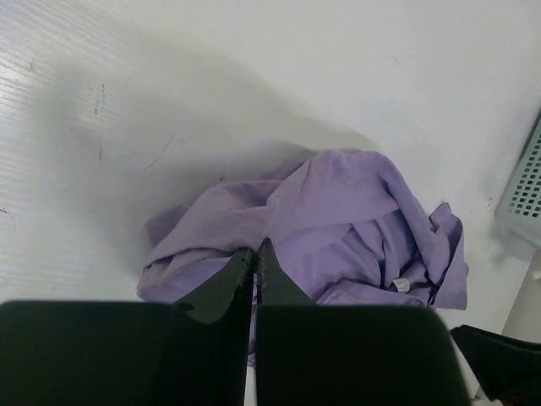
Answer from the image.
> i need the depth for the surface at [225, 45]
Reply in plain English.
The surface at [225, 45] lies at roughly 0.253 m from the camera.
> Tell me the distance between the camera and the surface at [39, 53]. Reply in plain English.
The range from the camera to the surface at [39, 53] is 0.196 m.
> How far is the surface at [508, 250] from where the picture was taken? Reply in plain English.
As far as I can tell, the surface at [508, 250] is 0.649 m from the camera.
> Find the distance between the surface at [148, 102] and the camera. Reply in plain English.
The distance between the lens and the surface at [148, 102] is 0.235 m.
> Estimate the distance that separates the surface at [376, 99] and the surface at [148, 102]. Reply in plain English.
The straight-line distance between the surface at [376, 99] and the surface at [148, 102] is 0.236 m.
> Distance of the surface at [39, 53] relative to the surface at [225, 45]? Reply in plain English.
Measured point to point, the surface at [225, 45] and the surface at [39, 53] are 0.123 m apart.
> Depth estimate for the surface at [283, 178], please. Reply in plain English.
The surface at [283, 178] sits 0.306 m from the camera.
